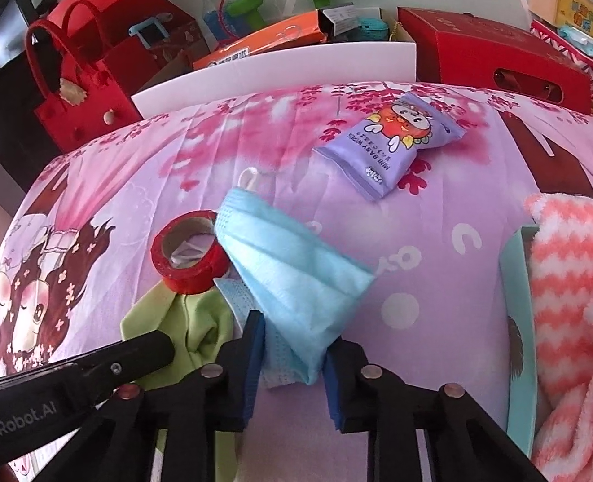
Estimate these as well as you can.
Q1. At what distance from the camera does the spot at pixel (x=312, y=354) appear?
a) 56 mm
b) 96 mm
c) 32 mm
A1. b) 96 mm

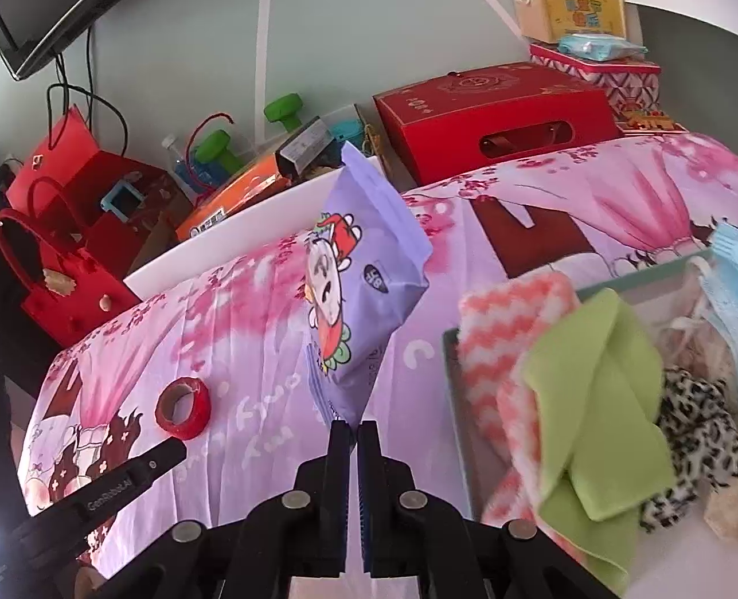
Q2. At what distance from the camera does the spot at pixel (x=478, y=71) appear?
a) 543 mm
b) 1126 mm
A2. a) 543 mm

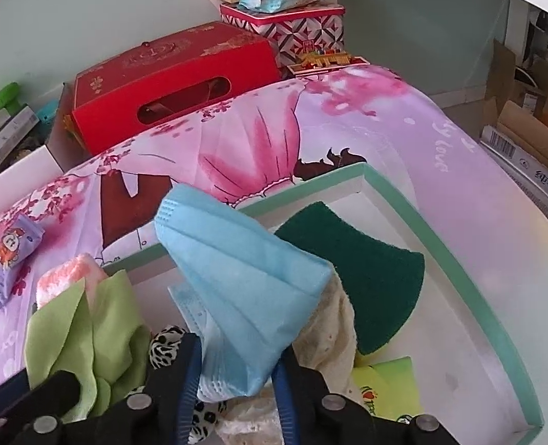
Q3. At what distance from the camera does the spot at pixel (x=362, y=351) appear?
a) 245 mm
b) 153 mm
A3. b) 153 mm

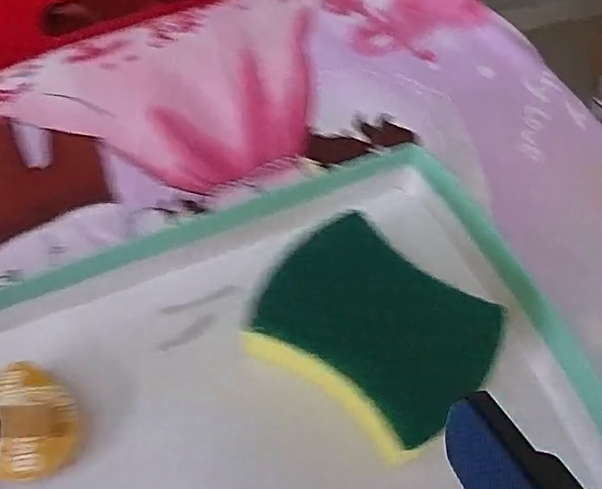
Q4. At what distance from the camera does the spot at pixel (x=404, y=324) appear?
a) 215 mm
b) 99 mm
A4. a) 215 mm

